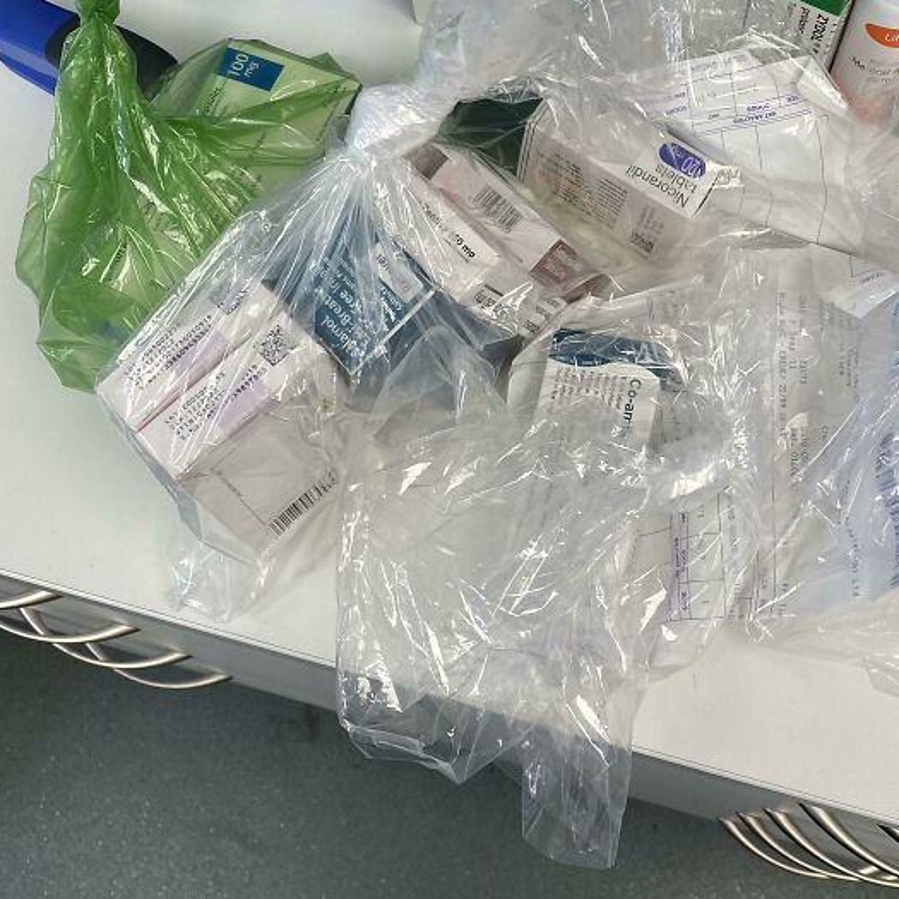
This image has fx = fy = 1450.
The real-world width of the clear plastic bag @ (548,545) is close to 183 millimeters.
